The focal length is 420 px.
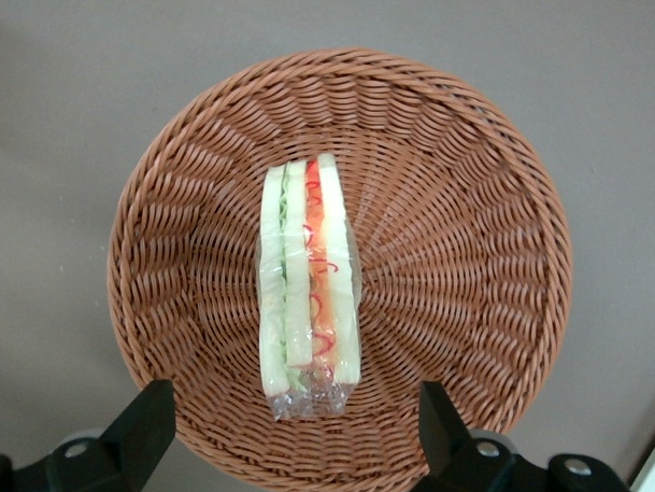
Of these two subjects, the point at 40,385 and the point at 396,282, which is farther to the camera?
the point at 40,385

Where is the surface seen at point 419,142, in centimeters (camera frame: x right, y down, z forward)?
(6.3, -7.1, 28.6)

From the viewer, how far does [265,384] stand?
0.191 metres

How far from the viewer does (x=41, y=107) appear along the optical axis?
30.0cm

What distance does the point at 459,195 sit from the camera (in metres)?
0.295

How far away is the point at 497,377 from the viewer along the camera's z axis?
28.1 centimetres

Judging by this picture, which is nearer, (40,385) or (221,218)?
(221,218)

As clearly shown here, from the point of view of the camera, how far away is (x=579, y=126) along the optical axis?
300mm

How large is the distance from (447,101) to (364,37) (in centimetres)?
9.3

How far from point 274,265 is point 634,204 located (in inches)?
10.75

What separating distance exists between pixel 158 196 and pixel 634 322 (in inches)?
14.27

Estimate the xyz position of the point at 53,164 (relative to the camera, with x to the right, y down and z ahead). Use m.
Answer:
(-0.201, -0.060, 0.306)

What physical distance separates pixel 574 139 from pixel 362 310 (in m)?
0.198

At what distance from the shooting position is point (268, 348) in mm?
198

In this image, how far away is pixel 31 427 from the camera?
337 mm

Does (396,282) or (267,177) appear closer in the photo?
(267,177)

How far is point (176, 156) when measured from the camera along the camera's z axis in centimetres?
25.5

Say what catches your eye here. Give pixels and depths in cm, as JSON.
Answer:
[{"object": "basket", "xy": [457, 313], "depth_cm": 30.2}]
